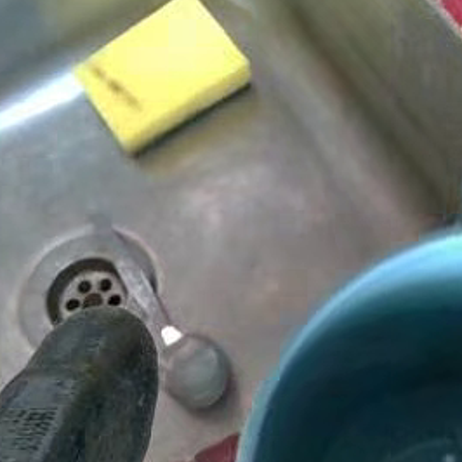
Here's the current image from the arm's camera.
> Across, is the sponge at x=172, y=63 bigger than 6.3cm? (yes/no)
Yes.
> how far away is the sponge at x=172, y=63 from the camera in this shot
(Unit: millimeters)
428mm.
